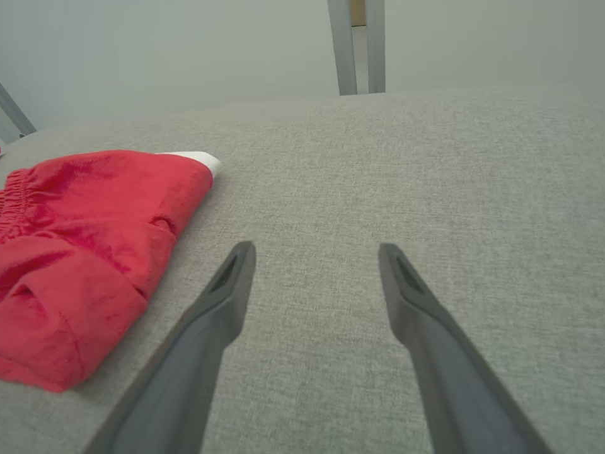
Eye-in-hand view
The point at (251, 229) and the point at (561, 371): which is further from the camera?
The point at (251, 229).
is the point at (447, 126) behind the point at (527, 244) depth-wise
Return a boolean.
True
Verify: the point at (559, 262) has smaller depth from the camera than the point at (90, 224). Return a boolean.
True
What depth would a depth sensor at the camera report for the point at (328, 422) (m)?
0.121m.
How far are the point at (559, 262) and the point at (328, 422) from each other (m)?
0.130m.
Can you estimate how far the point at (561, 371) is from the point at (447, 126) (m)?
0.195m.
